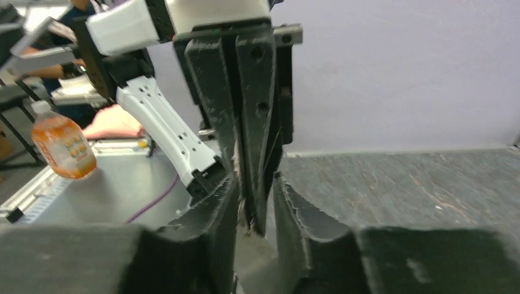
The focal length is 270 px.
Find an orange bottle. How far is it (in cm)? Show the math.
Pixel: (58, 138)
Opposite edges: (36, 102), (84, 177)
Apparent size = sqrt((84 - 36)^2 + (177 - 102)^2) = 89 px
Physical size ≈ 20.4 cm
Distance = focal length * physical size / apparent size = 270 * 20.4 / 89 = 61.9 cm
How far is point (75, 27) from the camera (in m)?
0.382
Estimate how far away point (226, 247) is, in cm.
9.3
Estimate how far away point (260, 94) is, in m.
0.156
